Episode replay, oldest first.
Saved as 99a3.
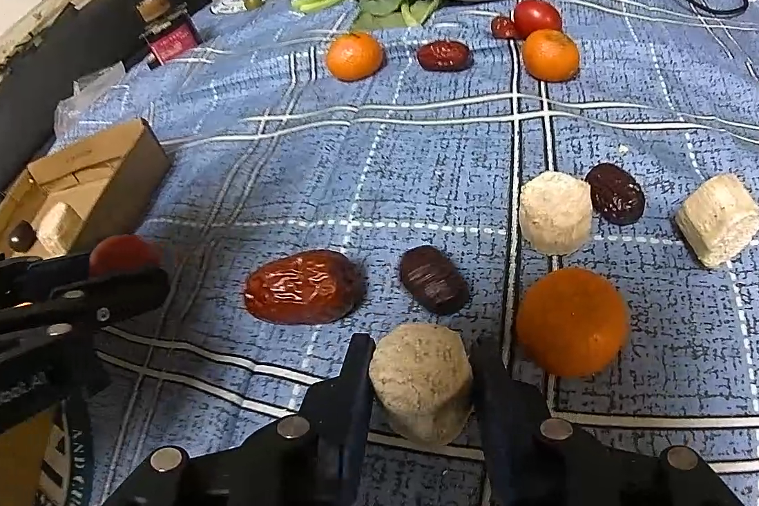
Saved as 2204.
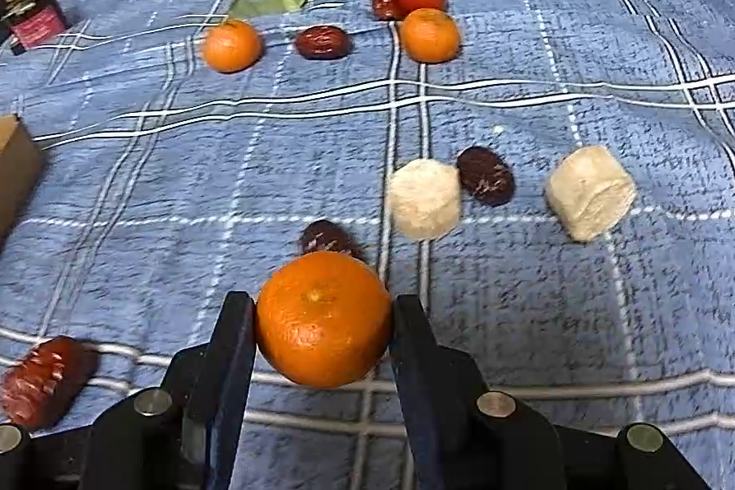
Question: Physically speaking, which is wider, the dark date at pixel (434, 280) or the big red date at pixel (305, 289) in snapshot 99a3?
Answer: The big red date

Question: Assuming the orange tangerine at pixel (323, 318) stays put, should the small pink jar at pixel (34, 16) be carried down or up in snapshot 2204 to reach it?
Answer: Down

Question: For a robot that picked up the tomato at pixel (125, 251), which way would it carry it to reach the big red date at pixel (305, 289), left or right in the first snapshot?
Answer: Right

